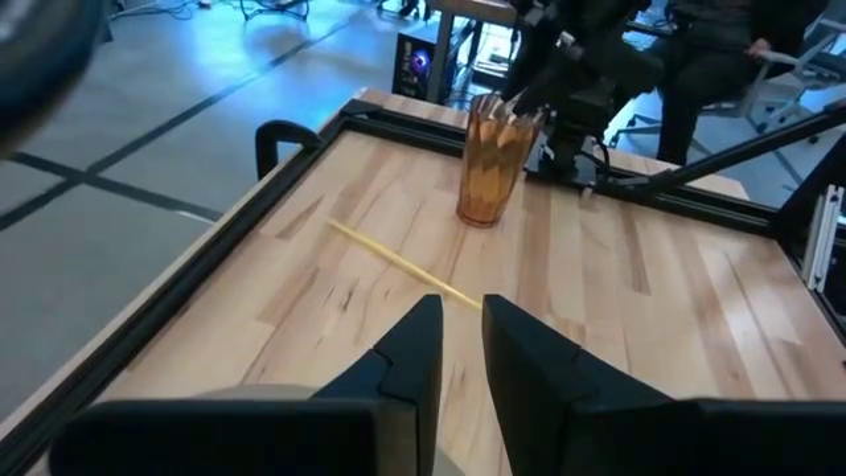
Q1. Would the hand remain short of the yellow stick at (365, 242) following a 20 cm forward move along its axis?
1: No
2: Yes
A1. 2

Q2. What horizontal-and-vertical displacement aligns the gripper with the cup at (500, 132)?
1: left by 7.2 cm, then up by 0.7 cm
2: right by 7.2 cm, then up by 0.7 cm
A2. 2

Q3. Does the yellow stick at (365, 242) lie left or right of the jaws?
1: right
2: left
A3. 2

